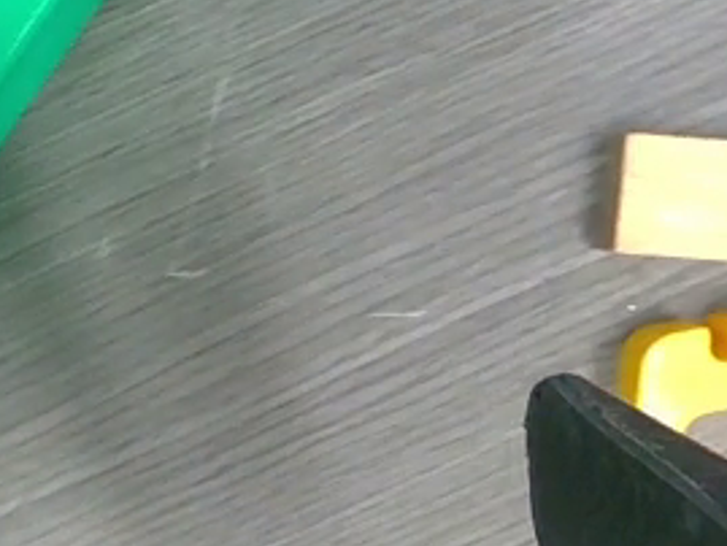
Input: What depth would a depth sensor at the camera report for the surface at (204,350)? I need it in mm. Tell me briefly.
Output: The camera is 258mm from the surface at (204,350).
Input: What's the range from the camera to the surface at (674,120)? I need it in mm. Tell me briefly.
Output: Somewhere near 265mm.
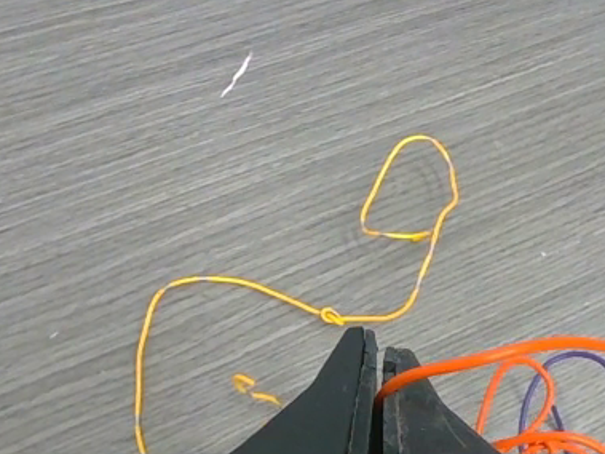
Input: What depth would a depth sensor at the camera report for the surface at (478,223)? I need it in mm. Tell me briefly.
Output: The camera is 272mm from the surface at (478,223).
Input: What's the range from the camera to the surface at (447,438)? I need it in mm. Tell me briefly.
Output: Somewhere near 86mm.
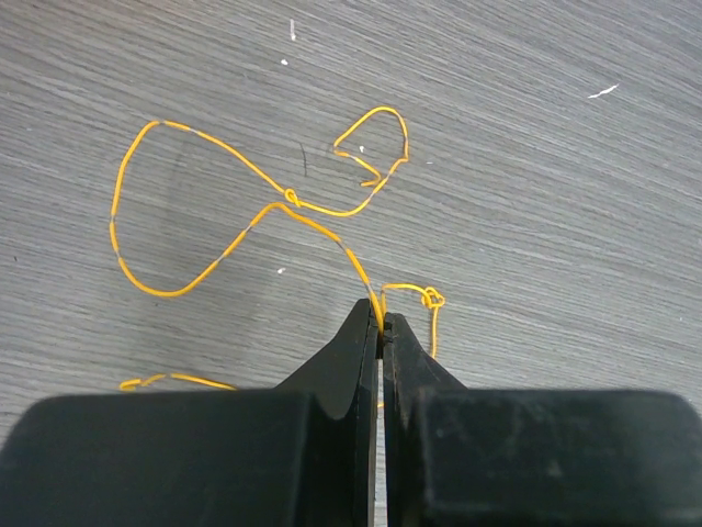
Input: What depth would a depth sensor at the camera report for the surface at (653,284)? I need it in mm. Tell me briefly.
Output: The camera is 270mm from the surface at (653,284).
Input: What's the range from the camera to the surface at (59,77)? I need it in mm. Tell me briefly.
Output: Somewhere near 213mm.
